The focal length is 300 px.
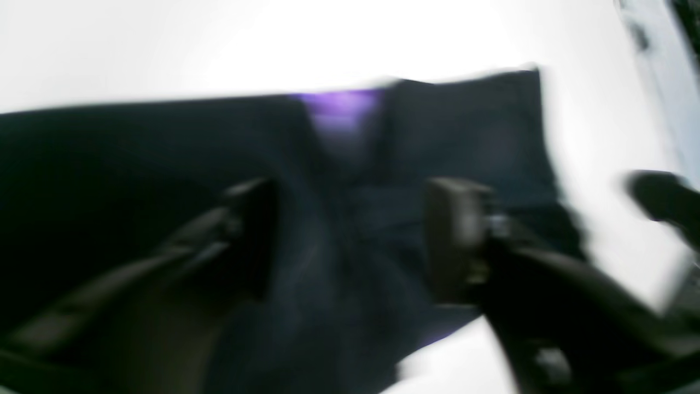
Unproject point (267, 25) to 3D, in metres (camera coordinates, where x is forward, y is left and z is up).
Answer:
(0.175, 0.052, 0.103)

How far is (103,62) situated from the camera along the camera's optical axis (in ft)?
0.460

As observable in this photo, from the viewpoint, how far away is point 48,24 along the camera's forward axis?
0.132 meters

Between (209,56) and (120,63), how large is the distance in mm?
41

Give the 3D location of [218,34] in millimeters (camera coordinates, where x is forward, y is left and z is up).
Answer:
(163, 76, 91)

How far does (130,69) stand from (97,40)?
1.9 centimetres

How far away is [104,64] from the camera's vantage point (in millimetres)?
140

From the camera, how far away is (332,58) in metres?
0.188

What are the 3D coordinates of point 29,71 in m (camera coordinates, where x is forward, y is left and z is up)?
(0.127, 0.144, 0.057)

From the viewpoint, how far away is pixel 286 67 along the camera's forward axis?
0.175 m

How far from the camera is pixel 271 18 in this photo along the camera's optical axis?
176mm

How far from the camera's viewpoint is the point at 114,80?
0.140 metres

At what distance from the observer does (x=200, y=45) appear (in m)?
0.158

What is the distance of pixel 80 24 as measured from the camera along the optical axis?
5.43 inches
